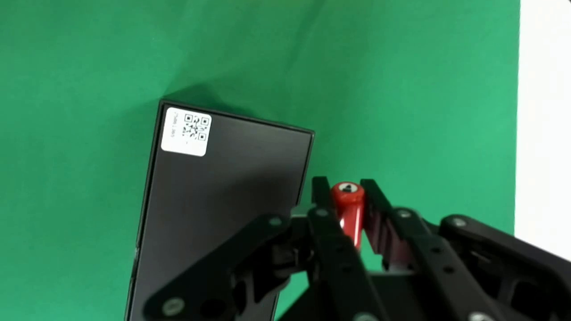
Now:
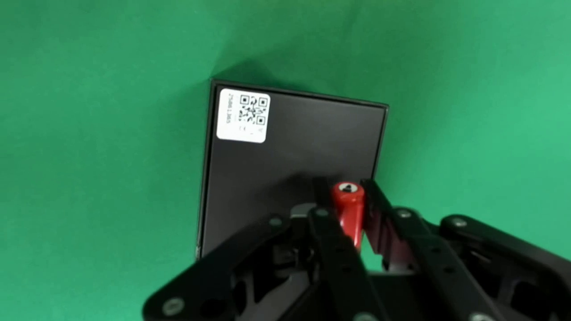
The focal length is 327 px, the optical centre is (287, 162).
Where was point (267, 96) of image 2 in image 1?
[209, 116]
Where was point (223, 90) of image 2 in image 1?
[169, 108]
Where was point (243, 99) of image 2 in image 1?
[187, 117]
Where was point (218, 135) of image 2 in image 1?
[162, 147]
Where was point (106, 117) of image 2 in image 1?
[58, 126]
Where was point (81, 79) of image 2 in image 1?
[36, 88]
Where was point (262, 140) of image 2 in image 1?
[202, 153]
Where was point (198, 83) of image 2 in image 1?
[150, 101]
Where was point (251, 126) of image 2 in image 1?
[193, 141]
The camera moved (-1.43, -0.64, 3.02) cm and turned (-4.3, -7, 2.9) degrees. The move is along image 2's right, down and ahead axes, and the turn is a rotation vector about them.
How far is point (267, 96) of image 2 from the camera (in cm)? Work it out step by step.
Match in image 1: (209, 116)
Lens distortion: small
Without the rotation = (209, 116) rotated by (4.3, 7, -2.9) degrees = (247, 95)
Disparity in x = 247 - 267 = -20 px
Pixels from centre = 247 - 287 = -40 px
Depth = (focal length * move right - pixels from centre * move ahead) / disparity = (327 * (-1.43) - (-40) * 3.02) / (-20) = (-467.61 - (-120.8)) / (-20) = -346.81 / (-20) = 17.3 cm
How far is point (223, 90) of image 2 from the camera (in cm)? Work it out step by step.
Match in image 1: (169, 108)
Lens distortion: small
Without the rotation = (169, 108) rotated by (4.3, 7, -2.9) degrees = (208, 90)
Disparity in x = 208 - 223 = -15 px
Pixels from centre = 208 - 287 = -79 px
Depth = (focal length * move right - pixels from centre * move ahead) / disparity = (327 * (-1.43) - (-79) * 3.02) / (-15) = (-467.61 - (-238.58)) / (-15) = -229.03 / (-15) = 15.3 cm
